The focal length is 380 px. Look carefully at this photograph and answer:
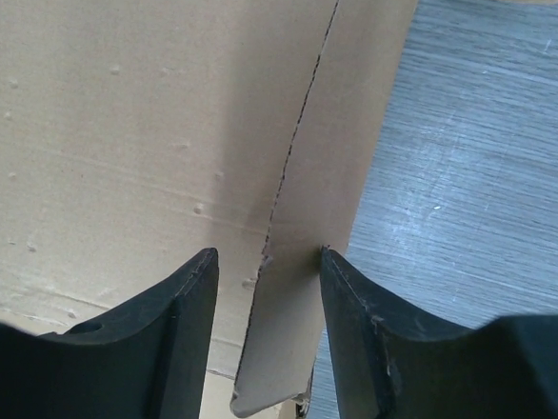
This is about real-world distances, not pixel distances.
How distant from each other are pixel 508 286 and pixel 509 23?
12.9 centimetres

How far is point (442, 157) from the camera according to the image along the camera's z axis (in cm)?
17.7

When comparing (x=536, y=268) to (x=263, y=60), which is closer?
(x=263, y=60)

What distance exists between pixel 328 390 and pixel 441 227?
0.131 meters

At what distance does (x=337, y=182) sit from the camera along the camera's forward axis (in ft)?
0.522

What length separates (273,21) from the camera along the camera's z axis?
0.465ft

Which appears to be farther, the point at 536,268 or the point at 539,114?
the point at 536,268

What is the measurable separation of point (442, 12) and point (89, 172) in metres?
0.168

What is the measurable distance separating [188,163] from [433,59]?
0.377ft

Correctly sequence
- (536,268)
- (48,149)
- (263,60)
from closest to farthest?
(263,60), (48,149), (536,268)

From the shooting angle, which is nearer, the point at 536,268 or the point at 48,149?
the point at 48,149

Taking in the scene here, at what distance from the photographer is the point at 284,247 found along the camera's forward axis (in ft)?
0.481

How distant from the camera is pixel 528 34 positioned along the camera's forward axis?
152 millimetres

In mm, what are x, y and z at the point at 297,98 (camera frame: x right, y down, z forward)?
(7, -44, 150)

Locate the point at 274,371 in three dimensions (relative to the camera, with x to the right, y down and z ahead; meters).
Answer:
(-0.002, 0.066, 0.151)

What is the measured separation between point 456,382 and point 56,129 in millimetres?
181

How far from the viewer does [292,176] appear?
148 millimetres

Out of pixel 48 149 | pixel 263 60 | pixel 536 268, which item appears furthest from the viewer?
pixel 536 268

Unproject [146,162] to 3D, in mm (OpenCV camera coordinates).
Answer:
(-59, -21, 165)

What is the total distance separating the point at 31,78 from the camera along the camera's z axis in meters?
0.160

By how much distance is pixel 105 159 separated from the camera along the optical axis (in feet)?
0.549

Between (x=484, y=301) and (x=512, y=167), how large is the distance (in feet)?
0.252

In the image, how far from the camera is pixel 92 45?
0.499 feet
